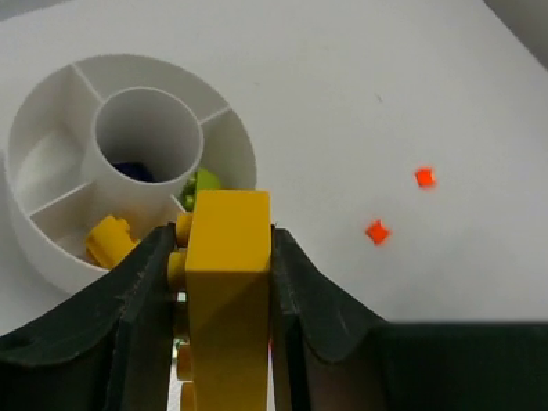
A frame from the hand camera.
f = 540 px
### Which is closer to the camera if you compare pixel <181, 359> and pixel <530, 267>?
Pixel <181, 359>

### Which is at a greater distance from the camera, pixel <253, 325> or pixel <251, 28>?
Pixel <251, 28>

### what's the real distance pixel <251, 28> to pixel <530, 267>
Approximately 35.7 centimeters

